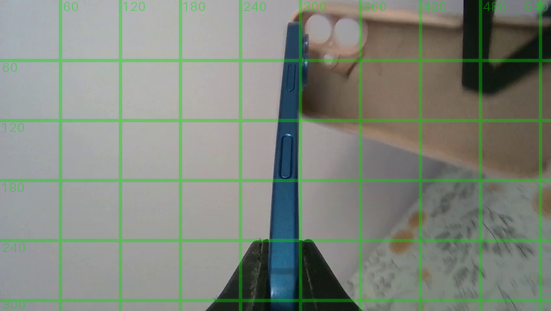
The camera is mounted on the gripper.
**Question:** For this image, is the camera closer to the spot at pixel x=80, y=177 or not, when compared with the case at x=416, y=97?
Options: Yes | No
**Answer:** No

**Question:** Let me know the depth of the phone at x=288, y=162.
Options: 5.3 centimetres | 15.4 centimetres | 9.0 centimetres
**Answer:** 9.0 centimetres

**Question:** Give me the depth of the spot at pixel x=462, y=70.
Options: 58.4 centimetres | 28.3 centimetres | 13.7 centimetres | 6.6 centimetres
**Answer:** 13.7 centimetres

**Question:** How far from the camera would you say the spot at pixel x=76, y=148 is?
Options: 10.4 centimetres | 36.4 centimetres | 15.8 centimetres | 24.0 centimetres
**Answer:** 36.4 centimetres

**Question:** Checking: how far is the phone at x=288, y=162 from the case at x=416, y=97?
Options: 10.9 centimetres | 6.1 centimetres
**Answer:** 10.9 centimetres

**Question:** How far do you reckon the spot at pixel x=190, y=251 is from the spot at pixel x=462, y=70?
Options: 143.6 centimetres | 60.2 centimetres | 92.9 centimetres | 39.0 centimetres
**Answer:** 39.0 centimetres

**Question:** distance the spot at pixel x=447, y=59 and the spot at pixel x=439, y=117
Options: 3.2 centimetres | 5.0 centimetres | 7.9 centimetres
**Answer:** 3.2 centimetres

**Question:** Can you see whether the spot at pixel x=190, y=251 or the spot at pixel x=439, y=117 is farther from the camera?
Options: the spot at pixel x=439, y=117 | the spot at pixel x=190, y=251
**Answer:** the spot at pixel x=190, y=251

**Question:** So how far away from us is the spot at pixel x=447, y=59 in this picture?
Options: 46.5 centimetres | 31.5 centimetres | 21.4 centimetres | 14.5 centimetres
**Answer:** 14.5 centimetres

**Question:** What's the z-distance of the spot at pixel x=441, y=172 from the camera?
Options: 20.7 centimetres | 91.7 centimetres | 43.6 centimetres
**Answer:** 43.6 centimetres

